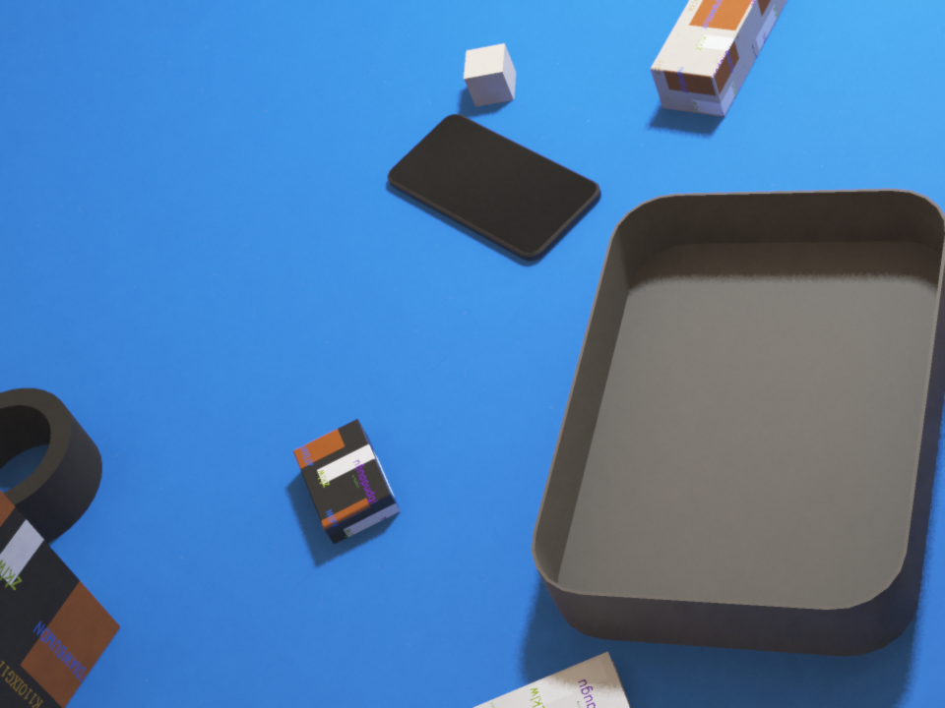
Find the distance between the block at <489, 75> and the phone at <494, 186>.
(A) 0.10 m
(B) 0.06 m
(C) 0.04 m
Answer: (A)
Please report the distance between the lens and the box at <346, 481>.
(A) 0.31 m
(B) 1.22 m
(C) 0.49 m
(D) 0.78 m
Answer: (B)
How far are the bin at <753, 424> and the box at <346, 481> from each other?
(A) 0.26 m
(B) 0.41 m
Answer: (A)
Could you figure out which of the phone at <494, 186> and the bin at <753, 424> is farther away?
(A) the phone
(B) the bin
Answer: (A)
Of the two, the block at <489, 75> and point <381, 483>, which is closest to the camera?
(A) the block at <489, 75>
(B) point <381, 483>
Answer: (B)
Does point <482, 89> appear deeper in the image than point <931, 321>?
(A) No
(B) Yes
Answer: (B)
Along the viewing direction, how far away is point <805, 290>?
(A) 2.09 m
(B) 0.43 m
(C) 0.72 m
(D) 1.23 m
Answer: (D)
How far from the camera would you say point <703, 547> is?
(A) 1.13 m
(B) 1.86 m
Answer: (A)
